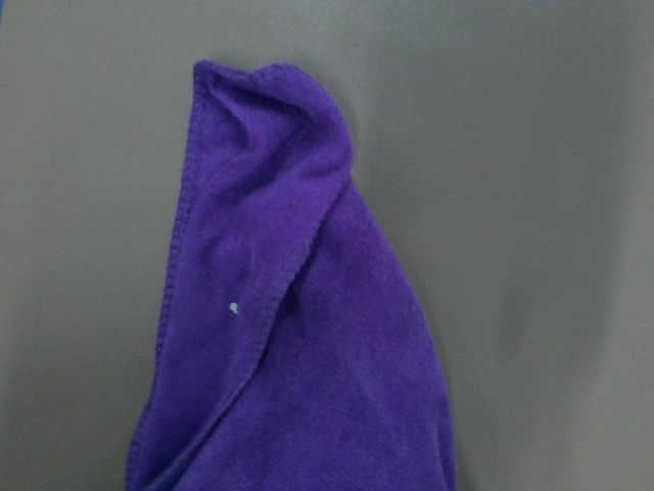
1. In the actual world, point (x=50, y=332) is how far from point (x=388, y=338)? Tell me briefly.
14.2 cm or so.
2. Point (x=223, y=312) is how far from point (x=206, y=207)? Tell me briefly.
roughly 4.4 cm
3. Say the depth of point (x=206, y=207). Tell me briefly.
Looks like 19.1 cm.
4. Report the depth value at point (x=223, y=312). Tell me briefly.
19.6 cm from the camera.
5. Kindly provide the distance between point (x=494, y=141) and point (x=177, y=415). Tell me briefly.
It comes to 17.3 cm.
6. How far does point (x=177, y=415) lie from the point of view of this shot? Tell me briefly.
Depth: 19.3 cm.
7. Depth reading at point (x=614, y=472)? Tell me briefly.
19.8 cm, roughly.
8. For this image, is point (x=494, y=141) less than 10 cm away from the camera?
no
